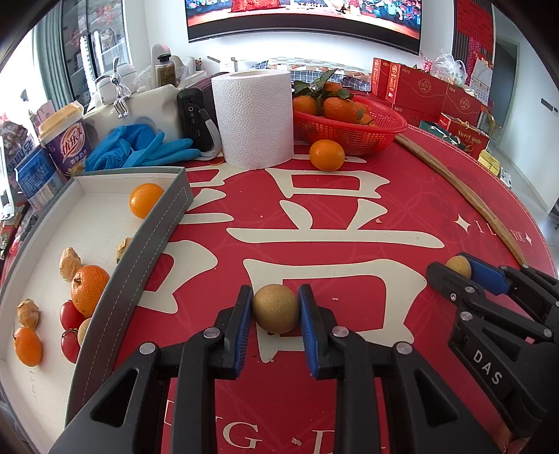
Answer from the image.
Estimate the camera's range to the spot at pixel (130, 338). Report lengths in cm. 10.7 cm.
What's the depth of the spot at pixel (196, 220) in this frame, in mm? 173 mm.
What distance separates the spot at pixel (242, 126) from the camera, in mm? 181 mm.
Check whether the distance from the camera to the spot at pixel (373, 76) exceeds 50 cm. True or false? True.
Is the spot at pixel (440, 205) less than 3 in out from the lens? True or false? False.
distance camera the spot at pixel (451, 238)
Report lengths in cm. 15.2 cm.
